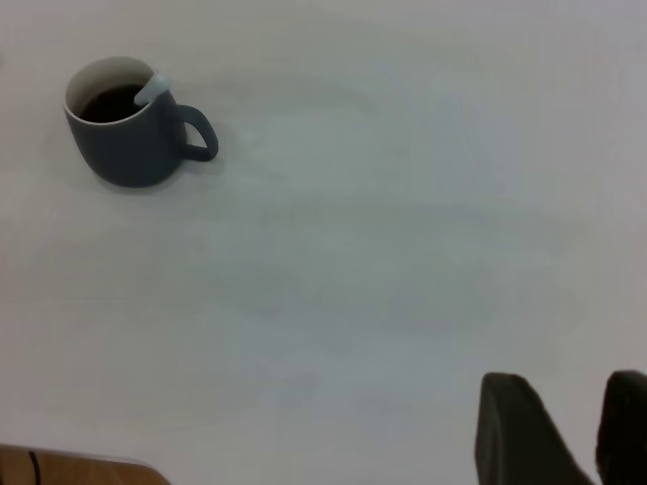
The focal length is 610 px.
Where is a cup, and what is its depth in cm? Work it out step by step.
Position in the image: (126, 152)
Edge pixels: (110, 58), (164, 180)
Size in pixels = sqrt((164 - 110)^2 + (180 - 58)^2) = 133 px
Physical size ≈ 11.6 cm
Distance from the camera = focal length * physical size / size in pixels = 610 * 11.6 / 133 = 53.2 cm
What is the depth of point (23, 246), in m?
0.56
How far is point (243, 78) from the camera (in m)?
0.66
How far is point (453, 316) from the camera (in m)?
0.52
